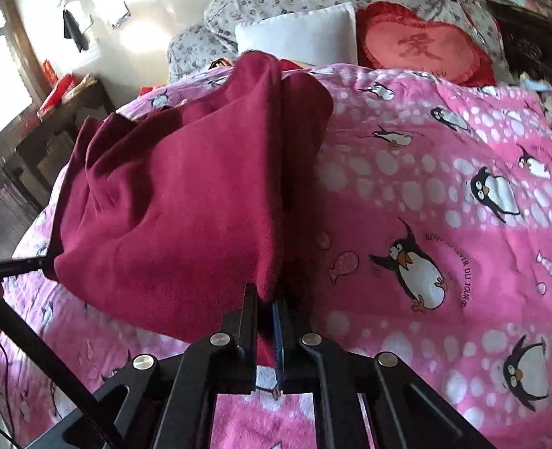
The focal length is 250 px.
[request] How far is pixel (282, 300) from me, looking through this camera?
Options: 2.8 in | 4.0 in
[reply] 4.0 in
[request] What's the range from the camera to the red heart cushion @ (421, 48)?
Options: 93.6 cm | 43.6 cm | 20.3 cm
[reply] 43.6 cm
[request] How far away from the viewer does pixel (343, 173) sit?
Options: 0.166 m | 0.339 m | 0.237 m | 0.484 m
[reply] 0.166 m
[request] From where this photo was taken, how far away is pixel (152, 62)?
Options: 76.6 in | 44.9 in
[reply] 44.9 in
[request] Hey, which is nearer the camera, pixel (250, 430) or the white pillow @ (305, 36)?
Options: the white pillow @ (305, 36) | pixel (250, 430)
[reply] pixel (250, 430)
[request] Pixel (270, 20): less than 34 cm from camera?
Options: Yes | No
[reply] No
